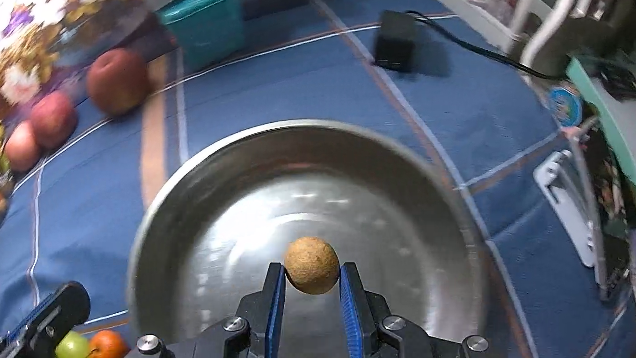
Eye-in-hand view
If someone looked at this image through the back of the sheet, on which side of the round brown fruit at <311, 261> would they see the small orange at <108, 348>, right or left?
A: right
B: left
A

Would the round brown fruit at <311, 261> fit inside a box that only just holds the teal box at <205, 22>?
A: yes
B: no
A

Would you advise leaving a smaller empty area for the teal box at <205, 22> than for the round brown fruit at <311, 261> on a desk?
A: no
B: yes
A

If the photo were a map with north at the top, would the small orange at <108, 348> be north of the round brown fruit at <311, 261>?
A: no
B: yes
A

